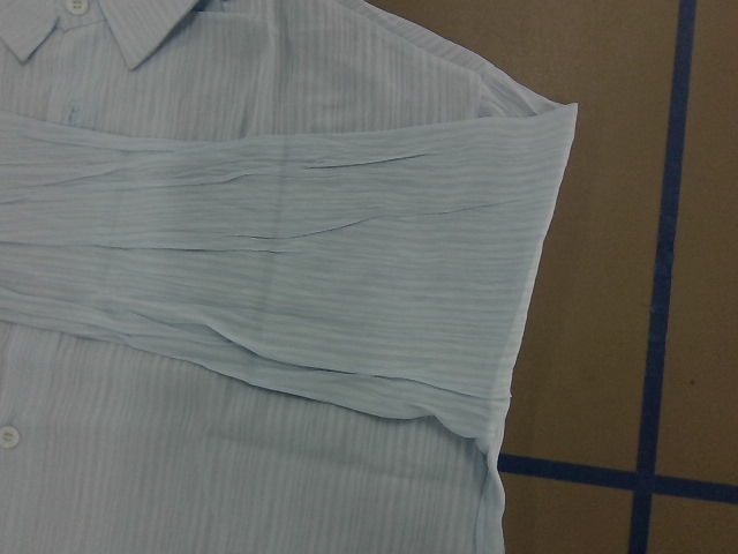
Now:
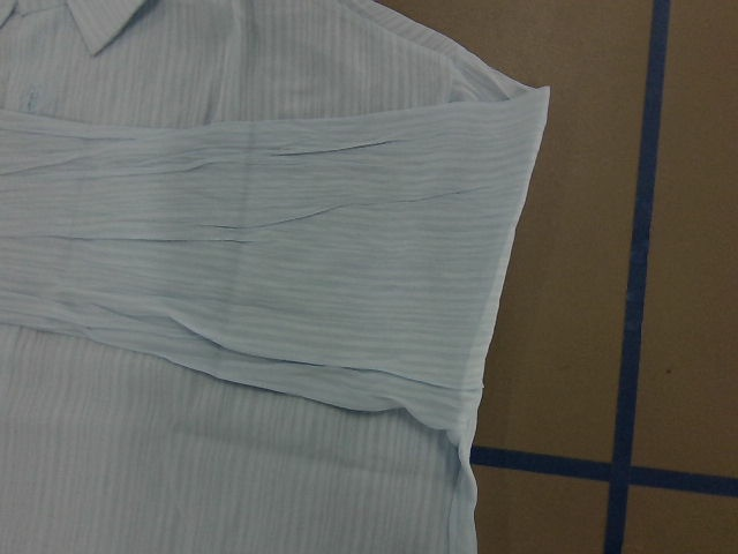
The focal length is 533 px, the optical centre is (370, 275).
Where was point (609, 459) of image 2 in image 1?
[633, 469]
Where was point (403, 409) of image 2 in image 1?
[432, 416]
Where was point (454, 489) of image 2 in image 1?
[482, 496]
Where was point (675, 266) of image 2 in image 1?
[699, 279]
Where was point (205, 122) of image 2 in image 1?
[240, 136]
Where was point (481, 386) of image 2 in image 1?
[509, 395]
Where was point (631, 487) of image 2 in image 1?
[654, 496]
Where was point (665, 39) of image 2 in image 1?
[690, 56]
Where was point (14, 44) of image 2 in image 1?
[55, 58]
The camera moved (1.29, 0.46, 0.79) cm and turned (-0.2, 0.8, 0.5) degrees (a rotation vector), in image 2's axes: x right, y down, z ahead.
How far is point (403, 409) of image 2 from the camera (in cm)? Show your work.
Same point in image 1: (432, 416)
Lens distortion: small
Without the rotation = (432, 416) rotated by (0.2, -0.8, -0.5) degrees = (426, 413)
Disparity in x = 426 - 403 = 23 px
Pixels from centre = 426 - 370 = 56 px
Depth = (focal length × move right - pixels from centre × move ahead) / disparity = (533 × 1.29 - 56 × 0.79) / 23 = (687.57 - 44.24) / 23 = 643.33 / 23 = 28.0 cm
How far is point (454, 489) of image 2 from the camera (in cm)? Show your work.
Same point in image 1: (482, 496)
Lens distortion: small
Without the rotation = (482, 496) rotated by (0.2, -0.8, -0.5) degrees = (476, 492)
Disparity in x = 476 - 454 = 22 px
Pixels from centre = 476 - 370 = 106 px
Depth = (focal length × move right - pixels from centre × move ahead) / disparity = (533 × 1.29 - 106 × 0.79) / 22 = (687.57 - 83.74) / 22 = 603.83 / 22 = 27.4 cm
